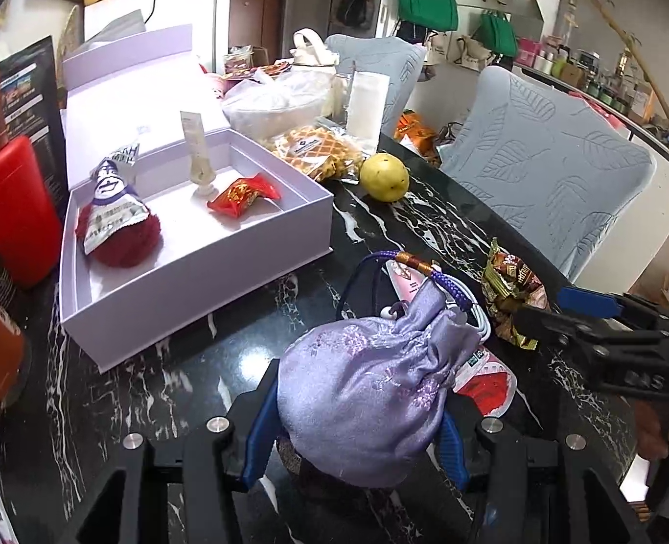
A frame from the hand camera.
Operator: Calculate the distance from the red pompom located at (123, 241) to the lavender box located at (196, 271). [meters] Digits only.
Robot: 0.096
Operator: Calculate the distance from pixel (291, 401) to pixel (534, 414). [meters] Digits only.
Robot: 0.186
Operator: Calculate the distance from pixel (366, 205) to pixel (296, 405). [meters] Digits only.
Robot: 0.273
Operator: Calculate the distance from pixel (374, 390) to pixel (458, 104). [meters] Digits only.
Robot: 2.431
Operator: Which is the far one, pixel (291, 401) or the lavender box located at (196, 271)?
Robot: lavender box located at (196, 271)
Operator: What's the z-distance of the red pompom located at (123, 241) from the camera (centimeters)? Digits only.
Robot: 21.1
